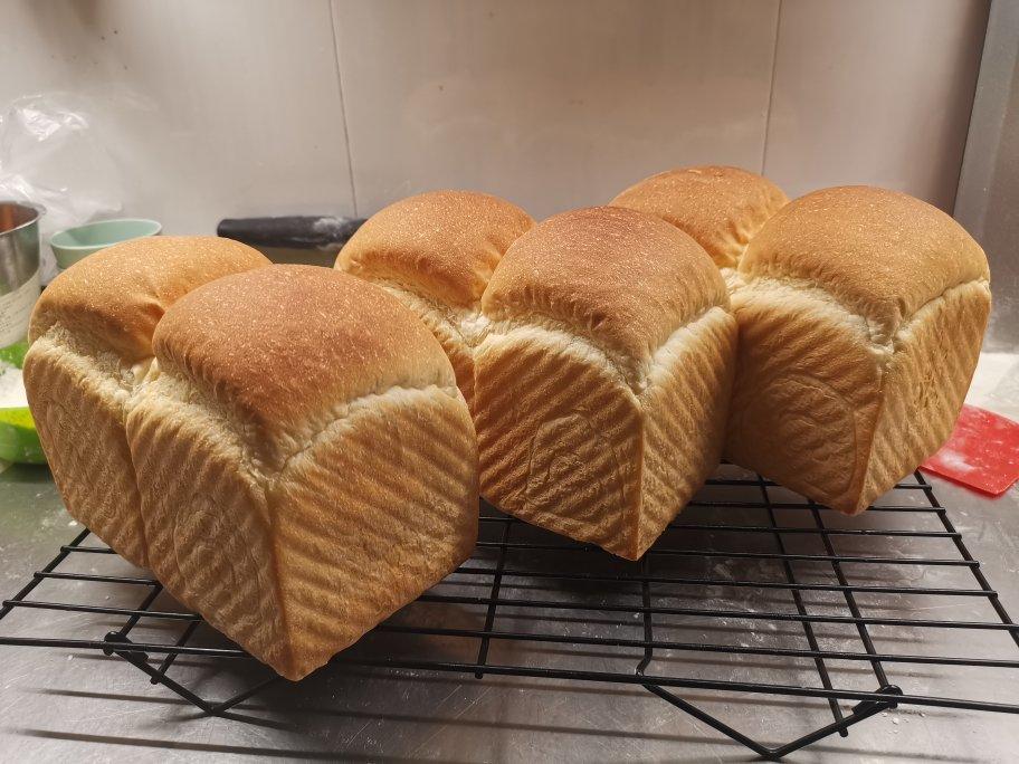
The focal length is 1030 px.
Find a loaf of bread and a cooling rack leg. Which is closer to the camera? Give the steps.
Loaf of bread: at (302, 460), depth ≈ 32.8 cm
Cooling rack leg: at (153, 672), depth ≈ 37.8 cm
Comparison: 32.8 < 37.8
Closer: loaf of bread
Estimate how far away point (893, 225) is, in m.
0.413
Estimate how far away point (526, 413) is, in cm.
40.7
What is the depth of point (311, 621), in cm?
34.6
